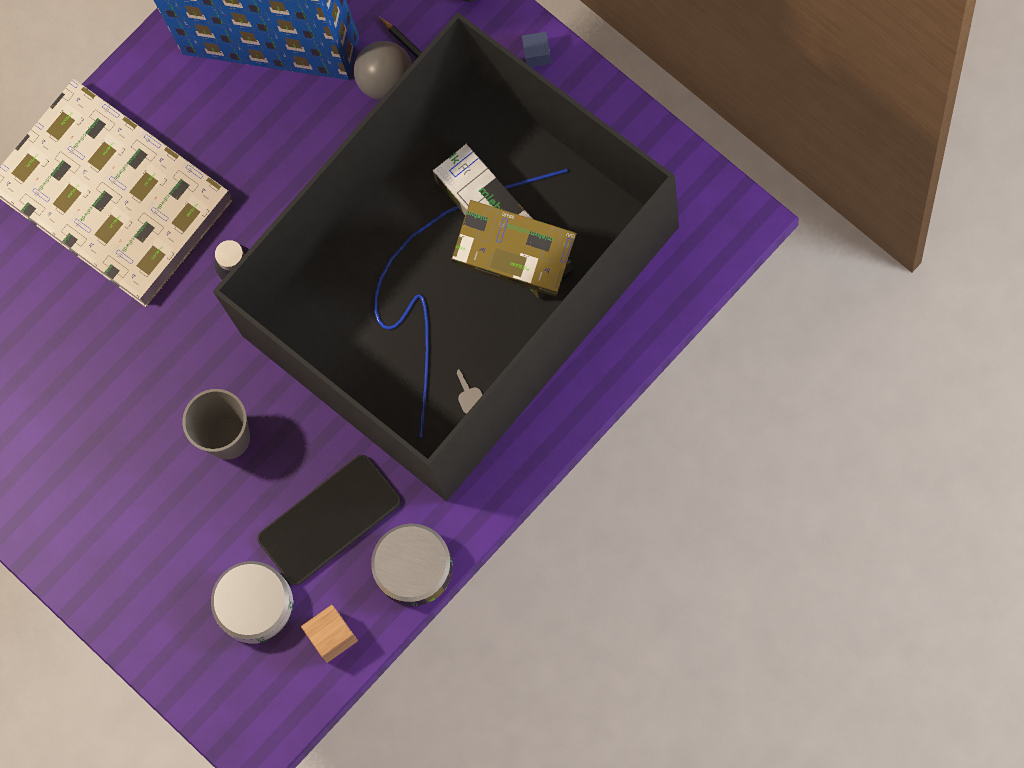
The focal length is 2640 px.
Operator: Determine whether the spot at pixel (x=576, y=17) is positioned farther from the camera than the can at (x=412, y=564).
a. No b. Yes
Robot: b
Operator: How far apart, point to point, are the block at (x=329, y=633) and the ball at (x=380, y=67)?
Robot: 2 feet
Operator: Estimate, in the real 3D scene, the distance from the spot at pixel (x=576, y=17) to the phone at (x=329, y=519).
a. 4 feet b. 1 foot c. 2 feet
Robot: a
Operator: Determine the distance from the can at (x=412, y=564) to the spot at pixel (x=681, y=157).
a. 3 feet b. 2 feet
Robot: b
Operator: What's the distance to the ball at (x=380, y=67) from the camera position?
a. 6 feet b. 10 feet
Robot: b
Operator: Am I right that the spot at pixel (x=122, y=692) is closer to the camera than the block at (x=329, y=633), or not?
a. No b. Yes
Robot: a
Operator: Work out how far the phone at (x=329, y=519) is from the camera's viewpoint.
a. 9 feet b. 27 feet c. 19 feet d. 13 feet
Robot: a
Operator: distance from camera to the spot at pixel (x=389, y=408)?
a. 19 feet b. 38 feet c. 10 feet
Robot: c
